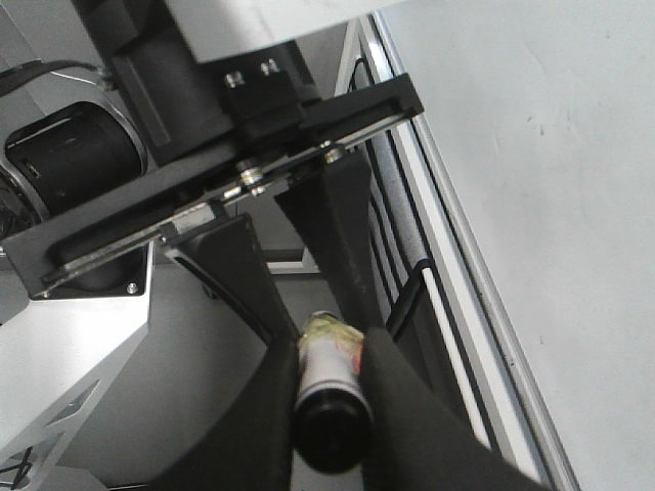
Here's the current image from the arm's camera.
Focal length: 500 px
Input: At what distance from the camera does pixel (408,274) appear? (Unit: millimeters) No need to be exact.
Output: ~576 mm
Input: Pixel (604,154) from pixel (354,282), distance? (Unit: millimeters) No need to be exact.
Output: ~185 mm
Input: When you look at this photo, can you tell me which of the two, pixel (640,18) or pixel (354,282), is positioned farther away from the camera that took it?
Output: Pixel (640,18)
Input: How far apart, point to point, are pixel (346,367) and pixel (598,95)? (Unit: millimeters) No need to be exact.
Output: ~266 mm
